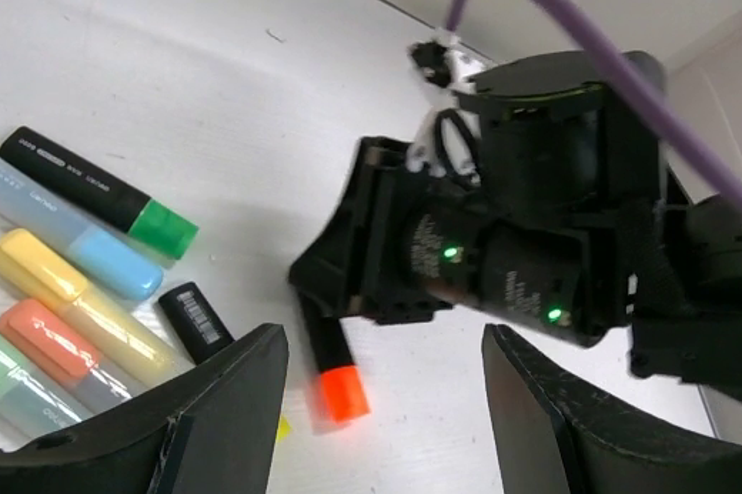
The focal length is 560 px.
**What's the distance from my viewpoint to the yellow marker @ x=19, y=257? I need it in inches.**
10.4 in

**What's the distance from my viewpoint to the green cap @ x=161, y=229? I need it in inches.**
12.5 in

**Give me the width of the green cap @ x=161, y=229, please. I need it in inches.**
1.2 in

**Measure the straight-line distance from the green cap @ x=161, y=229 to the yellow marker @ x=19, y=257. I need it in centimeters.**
7.2 cm

